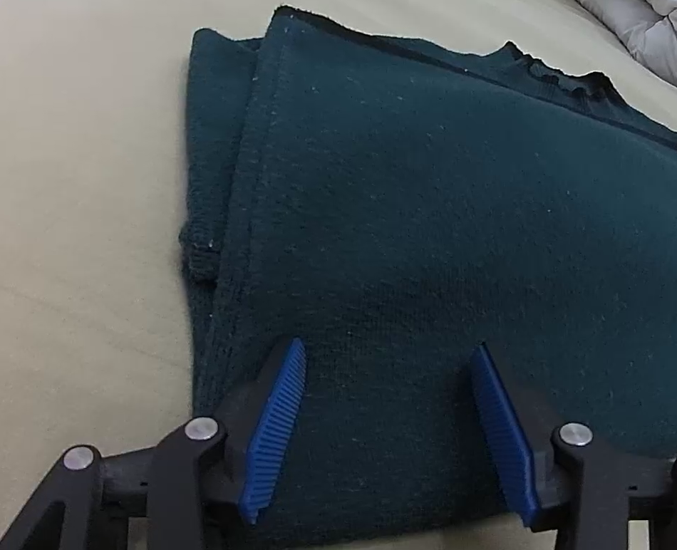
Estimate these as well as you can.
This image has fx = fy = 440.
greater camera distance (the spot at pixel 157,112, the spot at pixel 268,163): The spot at pixel 157,112.
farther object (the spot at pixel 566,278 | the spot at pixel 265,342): The spot at pixel 566,278.
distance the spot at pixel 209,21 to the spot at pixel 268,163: 16.2cm.
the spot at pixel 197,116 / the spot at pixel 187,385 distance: 10.6cm.
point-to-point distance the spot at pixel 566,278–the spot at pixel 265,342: 10.7cm.
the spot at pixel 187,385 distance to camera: 10.8cm.
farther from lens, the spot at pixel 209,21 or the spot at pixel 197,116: The spot at pixel 209,21.
